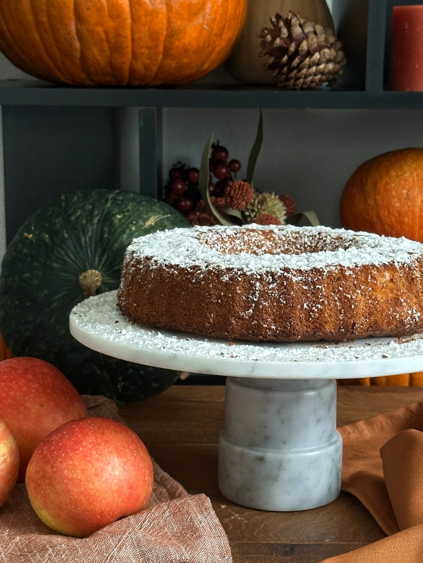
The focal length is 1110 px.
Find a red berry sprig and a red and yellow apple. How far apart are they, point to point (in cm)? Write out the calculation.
Red berry sprig: at (191, 178), depth ≈ 117.2 cm
Red and yellow apple: at (88, 475), depth ≈ 75.7 cm
Gap in the image plane ≈ 25.0 cm
Depth gap = 117.2 − 75.7 = 41.5 cm
Total distance = √(gap in the image plane² + depth gap²) = √(25.0² + 41.5²) = 48.4 cm
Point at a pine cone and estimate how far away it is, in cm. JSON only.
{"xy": [300, 53], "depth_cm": 102.1}
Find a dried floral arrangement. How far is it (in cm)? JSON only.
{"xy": [228, 191], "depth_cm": 110.5}
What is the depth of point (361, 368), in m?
0.746
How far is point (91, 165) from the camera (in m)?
1.192
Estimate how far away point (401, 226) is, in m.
1.094
